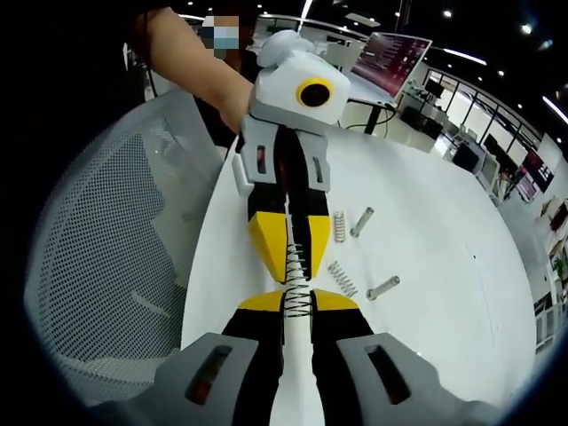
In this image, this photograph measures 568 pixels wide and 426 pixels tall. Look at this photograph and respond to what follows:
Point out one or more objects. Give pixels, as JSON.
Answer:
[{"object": "spring", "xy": [296, 266]}]

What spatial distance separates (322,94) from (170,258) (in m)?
0.249

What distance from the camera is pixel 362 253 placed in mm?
262

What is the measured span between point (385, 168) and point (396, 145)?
0.764ft

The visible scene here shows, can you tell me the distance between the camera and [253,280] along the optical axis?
211mm

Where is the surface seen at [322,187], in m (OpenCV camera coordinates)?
(0.025, -0.018, 0.150)

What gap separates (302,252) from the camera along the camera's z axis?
132 millimetres

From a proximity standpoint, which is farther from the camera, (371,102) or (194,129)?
(371,102)

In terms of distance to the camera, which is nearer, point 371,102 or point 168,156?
point 168,156

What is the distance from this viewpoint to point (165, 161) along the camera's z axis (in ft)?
0.703

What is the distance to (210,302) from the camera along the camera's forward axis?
18.3cm

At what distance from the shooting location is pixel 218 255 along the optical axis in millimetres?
225

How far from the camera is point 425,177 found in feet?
1.547

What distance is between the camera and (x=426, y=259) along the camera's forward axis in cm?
26.8

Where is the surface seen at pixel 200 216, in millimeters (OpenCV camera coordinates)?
(-147, 11, 276)

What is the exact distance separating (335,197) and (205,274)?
0.246 metres

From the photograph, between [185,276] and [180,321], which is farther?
[185,276]

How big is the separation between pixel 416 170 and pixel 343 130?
10.66 inches
